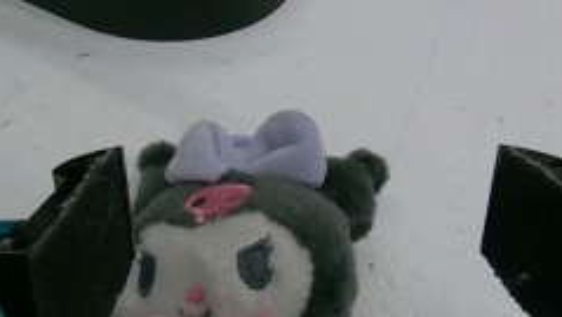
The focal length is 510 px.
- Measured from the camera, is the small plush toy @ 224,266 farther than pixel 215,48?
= No
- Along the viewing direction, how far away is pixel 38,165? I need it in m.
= 0.192
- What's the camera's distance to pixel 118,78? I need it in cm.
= 22.8
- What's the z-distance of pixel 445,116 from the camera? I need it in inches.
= 9.5
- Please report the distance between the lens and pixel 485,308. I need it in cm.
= 17.8
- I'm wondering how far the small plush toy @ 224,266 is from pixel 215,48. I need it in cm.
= 15.4
